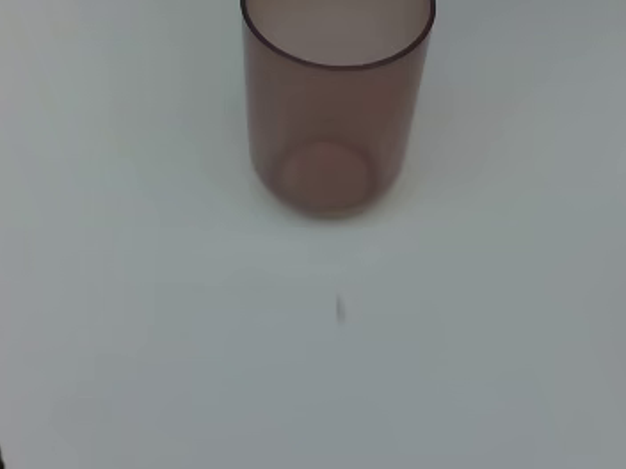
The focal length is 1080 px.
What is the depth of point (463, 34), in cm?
50.4
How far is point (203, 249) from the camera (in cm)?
42.4
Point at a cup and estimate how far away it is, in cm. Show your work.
Pixel: (338, 11)
Endpoints: (246, 76), (420, 76)
Size in the image = 420 - 246 = 174 px
Physical size ≈ 6.1 cm
Depth = focal length × physical size / size in the image = 1080 × 6.1 / 174 = 37.9 cm
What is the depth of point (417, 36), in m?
0.376
